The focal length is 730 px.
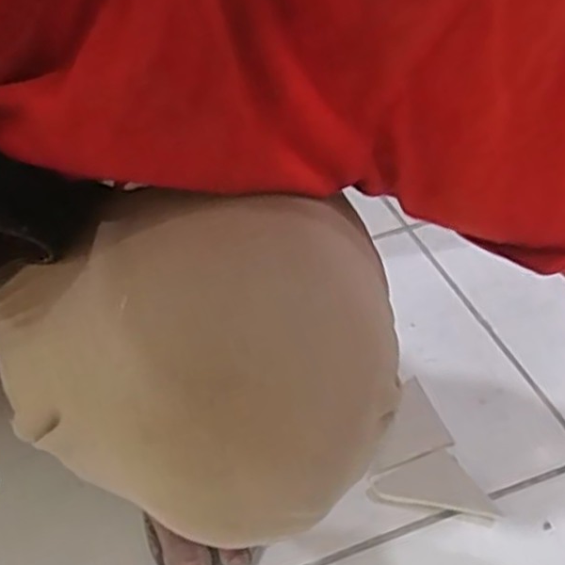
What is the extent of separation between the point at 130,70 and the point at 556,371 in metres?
0.561

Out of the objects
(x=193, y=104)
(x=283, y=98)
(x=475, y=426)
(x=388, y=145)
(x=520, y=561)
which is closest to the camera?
(x=193, y=104)

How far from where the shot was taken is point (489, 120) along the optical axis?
0.857ft

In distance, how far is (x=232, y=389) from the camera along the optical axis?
22.3 centimetres

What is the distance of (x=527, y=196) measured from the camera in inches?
11.68

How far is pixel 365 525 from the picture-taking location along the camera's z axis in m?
0.578

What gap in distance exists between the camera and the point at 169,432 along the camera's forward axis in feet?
0.734

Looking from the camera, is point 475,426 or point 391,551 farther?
point 475,426

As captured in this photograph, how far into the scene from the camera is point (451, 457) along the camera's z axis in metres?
0.600

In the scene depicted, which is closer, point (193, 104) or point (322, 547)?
point (193, 104)

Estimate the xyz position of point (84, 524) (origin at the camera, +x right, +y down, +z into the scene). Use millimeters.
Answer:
(-157, 192, 567)

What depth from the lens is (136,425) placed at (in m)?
0.222

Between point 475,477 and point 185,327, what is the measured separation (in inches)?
17.43

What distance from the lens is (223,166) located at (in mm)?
242

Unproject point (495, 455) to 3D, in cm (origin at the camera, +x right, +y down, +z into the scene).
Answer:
(17.3, 14.1, 61.5)

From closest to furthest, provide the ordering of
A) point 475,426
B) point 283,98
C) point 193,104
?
point 193,104, point 283,98, point 475,426

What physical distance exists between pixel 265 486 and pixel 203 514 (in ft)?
0.081

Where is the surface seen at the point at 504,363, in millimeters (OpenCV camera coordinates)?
(197, 73, 676)

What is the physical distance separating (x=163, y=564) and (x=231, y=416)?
1.162ft

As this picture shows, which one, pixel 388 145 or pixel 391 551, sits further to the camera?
pixel 391 551

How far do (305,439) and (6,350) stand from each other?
126 mm

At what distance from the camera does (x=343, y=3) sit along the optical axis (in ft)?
0.733

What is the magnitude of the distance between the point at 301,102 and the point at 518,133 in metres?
0.081
